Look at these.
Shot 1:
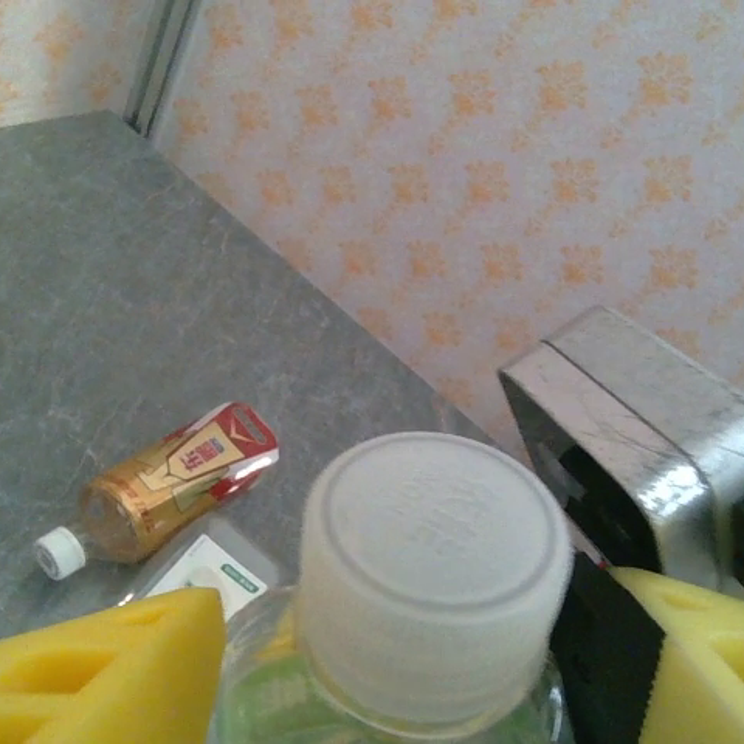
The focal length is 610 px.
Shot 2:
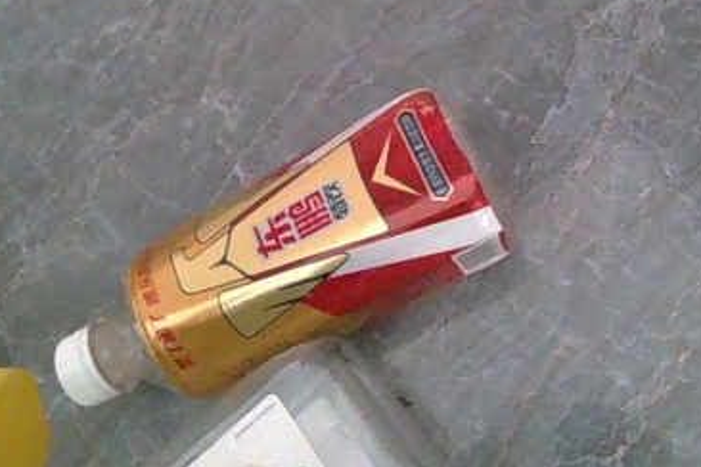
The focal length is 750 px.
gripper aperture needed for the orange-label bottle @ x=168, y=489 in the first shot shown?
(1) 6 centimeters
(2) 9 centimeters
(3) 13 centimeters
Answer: 1
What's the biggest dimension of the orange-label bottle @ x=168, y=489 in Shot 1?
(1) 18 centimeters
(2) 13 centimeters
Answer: 1
